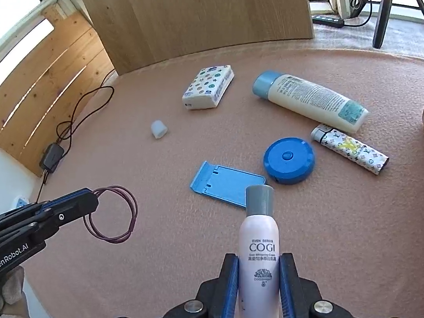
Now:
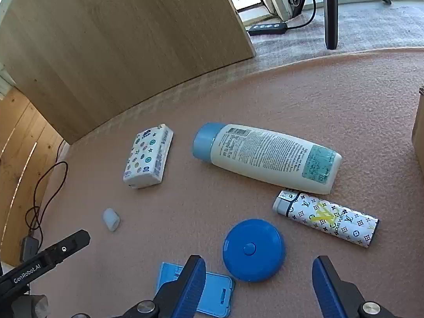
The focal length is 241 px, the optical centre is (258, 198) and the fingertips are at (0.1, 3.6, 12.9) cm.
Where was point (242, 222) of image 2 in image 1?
[284, 139]
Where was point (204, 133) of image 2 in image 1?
[265, 77]
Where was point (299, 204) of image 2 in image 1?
[332, 134]
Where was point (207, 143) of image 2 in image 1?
[267, 82]
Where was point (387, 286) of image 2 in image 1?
[388, 207]
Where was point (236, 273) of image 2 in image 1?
[272, 171]
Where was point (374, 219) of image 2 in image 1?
[385, 156]
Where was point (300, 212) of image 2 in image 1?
[331, 140]
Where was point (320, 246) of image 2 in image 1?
[341, 168]
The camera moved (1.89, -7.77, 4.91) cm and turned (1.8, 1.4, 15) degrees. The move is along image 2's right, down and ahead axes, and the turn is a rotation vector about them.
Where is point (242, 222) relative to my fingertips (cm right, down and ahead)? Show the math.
In image 1: (284, 139)
Lens distortion: small
With the camera's turn undone = (284, 139) rotated by (-1.8, -1.4, -15) degrees = (263, 143)
Shift in y = 143 - 222 = -79 px
Pixels from centre = 143 - 198 = -55 px
Depth = (focal length × move down - pixels from centre × move ahead) / shift = (241 × (-7.77) - (-55) × 4.91) / (-79) = (-1872.57 - (-270.05)) / (-79) = -1602.52 / (-79) = 20.3 cm
Right of the camera = (x - centre x) × depth / focal length = (242 - 258) × 20.3 / 241 = -1.3 cm
Down from the camera = (y - centre y) × depth / focal length = (222 - 198) × 20.3 / 241 = 2.0 cm
From the fingertips = (right, down, depth) - fingertips = (-1.3, 2.0, 20.3) - (0.1, 3.6, 12.9) = (-1.4, -1.6, 7.4) cm
Between the fingers? no
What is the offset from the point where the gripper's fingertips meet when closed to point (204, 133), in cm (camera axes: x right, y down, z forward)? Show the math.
In image 1: (265, 77)
Lens distortion: too large to triangulate
Estimated depth ≈ 23.1 cm
Right of the camera ≈ -5.3 cm
Down from the camera ≈ -6.5 cm
From the fingertips = (right, down, depth) - fingertips = (-5.3, -6.5, 23.1) - (0.1, 3.6, 12.9) = (-5.4, -10.1, 10.2) cm
Between the fingers? no
